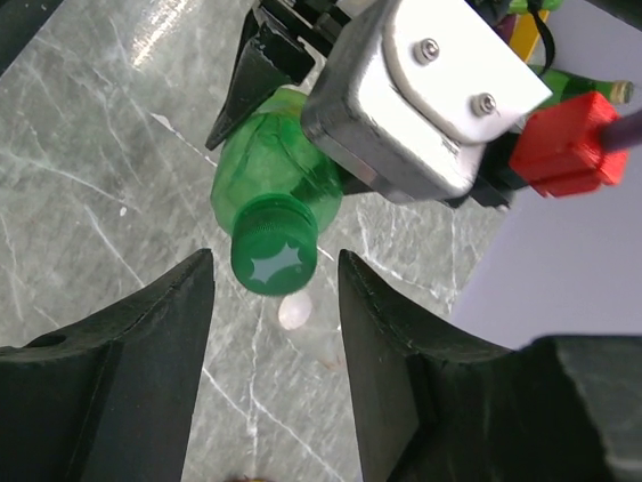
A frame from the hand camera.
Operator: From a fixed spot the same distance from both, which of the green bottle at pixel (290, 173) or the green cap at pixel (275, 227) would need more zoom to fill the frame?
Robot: the green cap
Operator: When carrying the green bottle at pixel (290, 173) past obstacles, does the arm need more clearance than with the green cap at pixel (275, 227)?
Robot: yes
